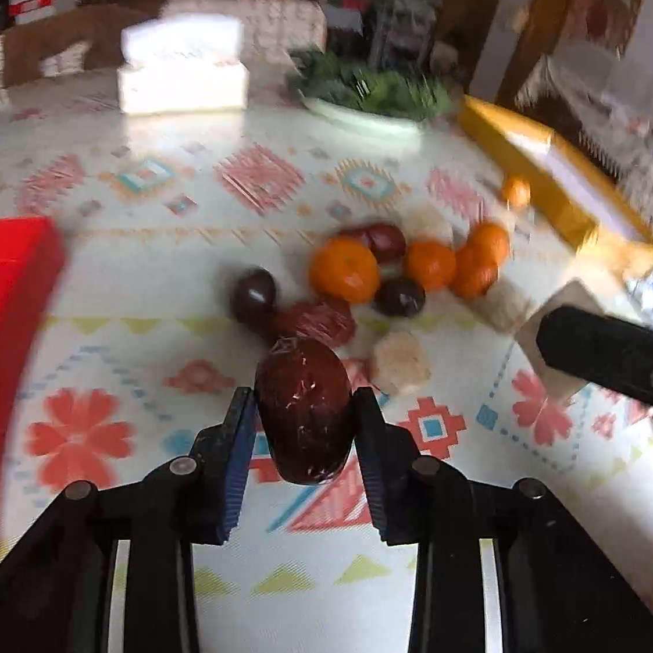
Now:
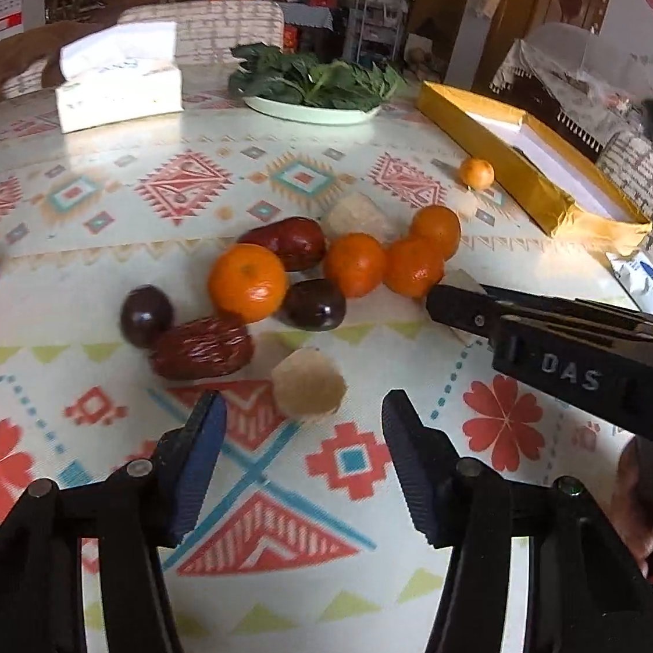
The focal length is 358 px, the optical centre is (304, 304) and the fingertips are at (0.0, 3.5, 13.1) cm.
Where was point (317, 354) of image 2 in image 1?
[409, 337]
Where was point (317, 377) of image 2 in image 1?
[410, 356]
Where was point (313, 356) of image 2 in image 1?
[405, 338]
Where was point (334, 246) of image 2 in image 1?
[412, 248]
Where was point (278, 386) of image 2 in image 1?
[379, 362]
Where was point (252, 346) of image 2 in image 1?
[354, 328]
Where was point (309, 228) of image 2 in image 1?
[391, 230]
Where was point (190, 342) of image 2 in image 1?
[305, 320]
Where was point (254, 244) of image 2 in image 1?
[352, 240]
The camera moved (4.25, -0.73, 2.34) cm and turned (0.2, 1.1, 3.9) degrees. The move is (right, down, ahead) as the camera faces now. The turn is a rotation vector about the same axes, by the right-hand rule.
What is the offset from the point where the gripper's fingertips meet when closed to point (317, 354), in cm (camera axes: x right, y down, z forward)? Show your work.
Same point in image 1: (409, 337)
Lens distortion: small
Corrected for the turn = (409, 337) rotated by (-0.2, -1.1, -3.9) degrees = (404, 331)
Disparity in x = 404 - 317 = 87 px
Pixels from centre = 404 - 304 = 100 px
Depth = (focal length * move right - pixels from centre * move ahead) / disparity = (358 * 4.25 - 100 * 2.34) / 87 = (1521.5 - 234) / 87 = 1287.5 / 87 = 14.8 cm
Right of the camera = (x - centre x) * depth / focal length = (317 - 304) * 14.8 / 358 = 0.5 cm
Down from the camera = (y - centre y) * depth / focal length = (354 - 304) * 14.8 / 358 = 2.1 cm
From the fingertips = (right, down, depth) - fingertips = (0.5, 2.1, 14.8) - (0.0, 3.5, 13.1) = (0.5, -1.4, 1.7) cm
Would the fingertips close on that exact spot? no
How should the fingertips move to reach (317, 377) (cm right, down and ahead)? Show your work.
Same point in image 1: (410, 356)
Lens distortion: small
Corrected for the turn = (410, 356) rotated by (-0.2, -1.1, -3.9) degrees = (406, 350)
Disparity in x = 406 - 317 = 89 px
Pixels from centre = 406 - 304 = 102 px
Depth = (focal length * move right - pixels from centre * move ahead) / disparity = (358 * 4.25 - 102 * 2.34) / 89 = (1521.5 - 238.68) / 89 = 1282.82 / 89 = 14.4 cm
Right of the camera = (x - centre x) * depth / focal length = (317 - 304) * 14.4 / 358 = 0.5 cm
Down from the camera = (y - centre y) * depth / focal length = (377 - 304) * 14.4 / 358 = 2.9 cm
From the fingertips = (right, down, depth) - fingertips = (0.5, 2.9, 14.4) - (0.0, 3.5, 13.1) = (0.5, -0.6, 1.3) cm
Would the fingertips close on that exact spot? maybe
